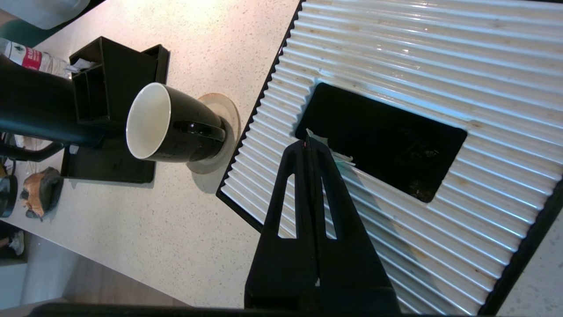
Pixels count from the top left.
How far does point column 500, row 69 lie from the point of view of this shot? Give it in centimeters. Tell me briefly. The depth is 9.9 centimeters.
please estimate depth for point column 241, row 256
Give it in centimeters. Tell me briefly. About 34.7 centimeters.
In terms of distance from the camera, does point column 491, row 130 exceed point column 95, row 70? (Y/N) N.
